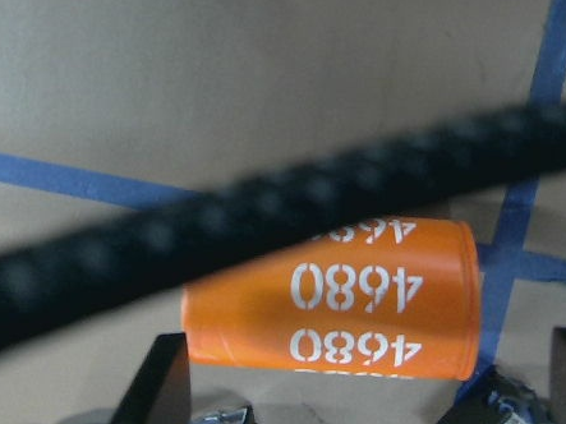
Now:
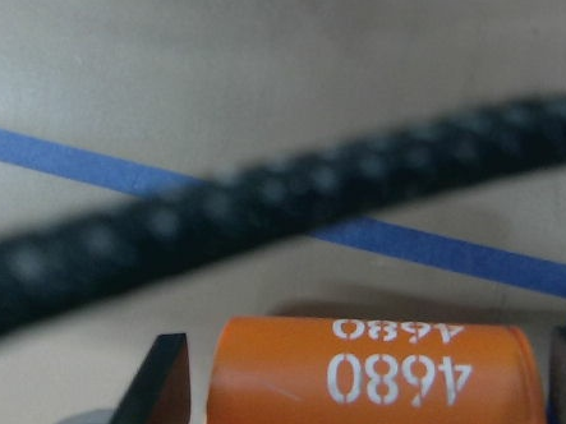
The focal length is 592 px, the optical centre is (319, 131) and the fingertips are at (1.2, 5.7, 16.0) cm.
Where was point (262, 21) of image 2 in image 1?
[191, 33]
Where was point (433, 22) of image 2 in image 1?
[353, 28]
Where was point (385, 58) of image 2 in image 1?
[309, 64]
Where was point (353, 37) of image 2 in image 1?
[278, 45]
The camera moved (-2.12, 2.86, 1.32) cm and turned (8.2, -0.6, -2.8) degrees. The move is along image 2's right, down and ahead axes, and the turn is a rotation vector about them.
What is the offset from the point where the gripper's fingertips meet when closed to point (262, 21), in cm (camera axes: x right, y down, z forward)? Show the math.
Match in image 1: (191, 33)
Lens distortion: small
With the camera's turn undone = (191, 33) rotated by (-8.2, 0.6, 2.8) degrees = (202, 113)
Shift in y = 113 - 21 = 92 px
Pixels from centre = 113 - 131 = -18 px
Depth = (focal length * move down - pixels from centre * move ahead) / shift = (592 * 2.86 - (-18) * 1.32) / 92 = (1693.12 - (-23.76)) / 92 = 1716.88 / 92 = 18.7 cm
Right of the camera = (x - centre x) * depth / focal length = (262 - 319) * 18.7 / 592 = -1.8 cm
Down from the camera = (y - centre y) * depth / focal length = (21 - 131) * 18.7 / 592 = -3.5 cm
Offset = (right, down, depth) - fingertips = (-1.8, -3.5, 18.7) - (1.2, 5.7, 16.0) = (-3.0, -9.2, 2.7) cm
Between the fingers? no
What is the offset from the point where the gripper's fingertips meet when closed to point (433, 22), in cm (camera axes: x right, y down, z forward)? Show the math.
Match in image 1: (353, 28)
Lens distortion: small
With the camera's turn undone = (353, 28) rotated by (-8.2, 0.6, 2.8) degrees = (362, 116)
Shift in y = 116 - 22 = 94 px
Pixels from centre = 116 - 131 = -15 px
Depth = (focal length * move down - pixels from centre * move ahead) / shift = (592 * 2.86 - (-15) * 1.32) / 94 = (1693.12 - (-19.8)) / 94 = 1712.92 / 94 = 18.2 cm
Right of the camera = (x - centre x) * depth / focal length = (433 - 319) * 18.2 / 592 = 3.5 cm
Down from the camera = (y - centre y) * depth / focal length = (22 - 131) * 18.2 / 592 = -3.4 cm
Offset = (right, down, depth) - fingertips = (3.5, -3.4, 18.2) - (1.2, 5.7, 16.0) = (2.3, -9.1, 2.2) cm
Between the fingers? no
